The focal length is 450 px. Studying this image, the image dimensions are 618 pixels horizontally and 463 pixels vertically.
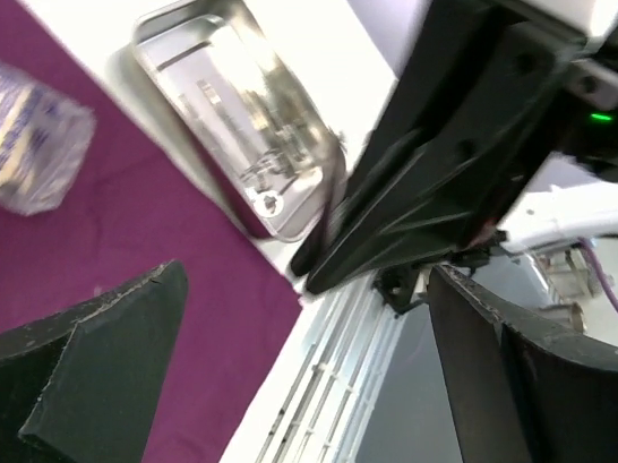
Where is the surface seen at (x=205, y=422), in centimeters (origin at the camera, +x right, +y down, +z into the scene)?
(-8.7, 16.1, 37.7)

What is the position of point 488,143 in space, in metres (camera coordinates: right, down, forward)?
(0.066, -0.032, 0.160)

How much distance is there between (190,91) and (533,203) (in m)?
0.389

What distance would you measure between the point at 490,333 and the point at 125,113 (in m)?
0.370

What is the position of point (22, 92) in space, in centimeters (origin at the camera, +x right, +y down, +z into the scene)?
(-19.7, -9.6, 30.6)

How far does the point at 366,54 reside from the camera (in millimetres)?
670

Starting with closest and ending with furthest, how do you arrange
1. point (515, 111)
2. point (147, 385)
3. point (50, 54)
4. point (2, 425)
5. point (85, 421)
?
1. point (2, 425)
2. point (85, 421)
3. point (147, 385)
4. point (515, 111)
5. point (50, 54)

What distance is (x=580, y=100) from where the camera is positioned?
0.162m

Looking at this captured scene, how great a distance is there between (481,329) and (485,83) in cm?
9.5

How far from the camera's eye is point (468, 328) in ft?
0.355

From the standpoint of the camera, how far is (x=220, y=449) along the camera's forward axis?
38.1 centimetres

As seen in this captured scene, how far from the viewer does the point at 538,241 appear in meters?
0.494

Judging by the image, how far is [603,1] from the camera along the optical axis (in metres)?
0.145

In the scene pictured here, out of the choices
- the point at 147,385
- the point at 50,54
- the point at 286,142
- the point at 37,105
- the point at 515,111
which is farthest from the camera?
the point at 286,142

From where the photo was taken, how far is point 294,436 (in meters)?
0.443

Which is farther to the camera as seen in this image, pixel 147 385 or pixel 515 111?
pixel 515 111

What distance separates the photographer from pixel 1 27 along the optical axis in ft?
1.076

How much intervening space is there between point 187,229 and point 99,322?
313 mm

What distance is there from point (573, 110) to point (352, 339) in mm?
404

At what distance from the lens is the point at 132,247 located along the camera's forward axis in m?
0.365

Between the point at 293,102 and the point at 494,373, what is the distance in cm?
45.8

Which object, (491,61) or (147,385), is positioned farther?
(491,61)

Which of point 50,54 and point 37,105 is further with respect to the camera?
point 50,54
